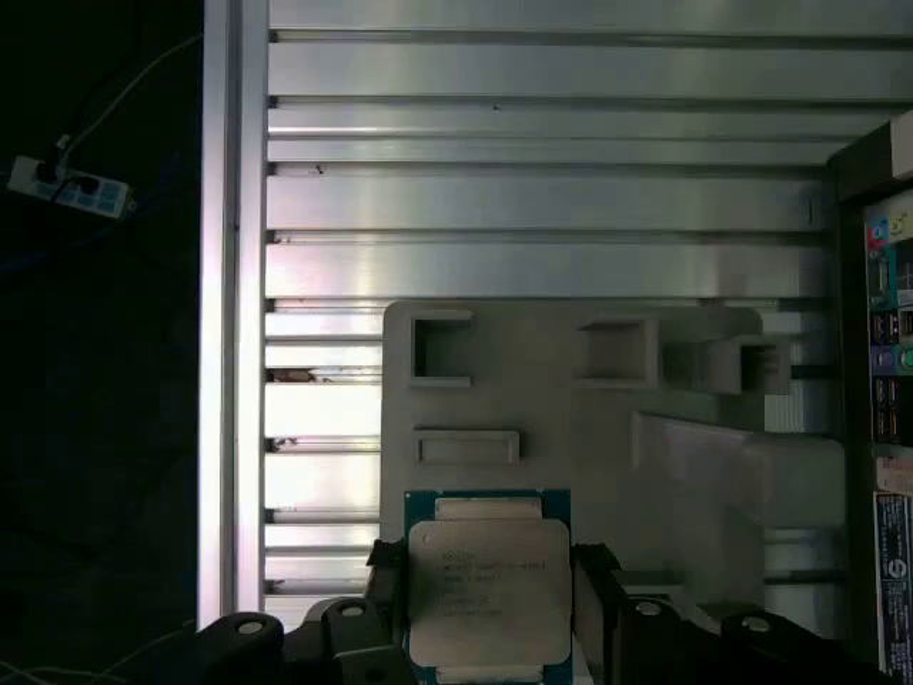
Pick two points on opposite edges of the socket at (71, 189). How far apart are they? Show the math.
Actual span ≈ 7.4 cm
Opposite edges: (67, 206), (76, 170)
Span in pixels = sqrt((76 - 67)^2 + (206 - 170)^2) = 37 px
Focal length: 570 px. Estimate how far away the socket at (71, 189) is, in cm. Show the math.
Depth = focal length * actual span / span in pixels = 570 * 7.4 / 37 = 114.0 cm
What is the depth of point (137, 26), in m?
1.150
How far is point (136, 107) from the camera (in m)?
1.140
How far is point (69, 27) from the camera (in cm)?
114.8
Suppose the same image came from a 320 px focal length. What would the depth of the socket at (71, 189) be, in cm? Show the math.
Depth = focal length * actual span / span in pixels = 320 * 7.4 / 37 = 64.0 cm
